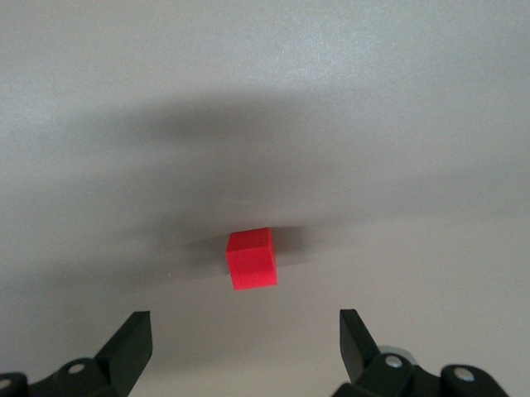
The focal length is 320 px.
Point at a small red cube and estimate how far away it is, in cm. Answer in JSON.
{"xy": [251, 258], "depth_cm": 24.7}
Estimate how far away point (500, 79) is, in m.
0.23
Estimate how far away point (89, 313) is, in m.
0.30
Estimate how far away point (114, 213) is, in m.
0.27
